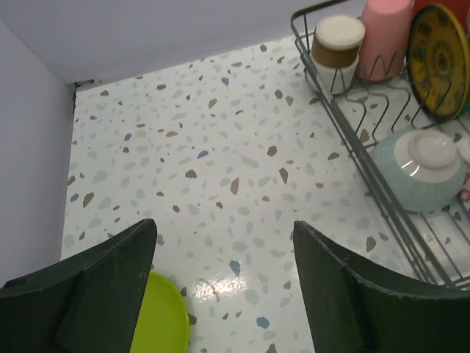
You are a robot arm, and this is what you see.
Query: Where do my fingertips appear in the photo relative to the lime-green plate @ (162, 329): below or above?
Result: above
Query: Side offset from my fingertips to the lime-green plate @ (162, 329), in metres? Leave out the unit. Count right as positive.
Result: -0.088
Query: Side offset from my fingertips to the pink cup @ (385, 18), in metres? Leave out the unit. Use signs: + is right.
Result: +0.200
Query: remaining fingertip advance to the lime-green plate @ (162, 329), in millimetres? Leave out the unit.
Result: 17
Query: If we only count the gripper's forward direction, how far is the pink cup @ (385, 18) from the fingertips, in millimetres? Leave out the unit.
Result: 318
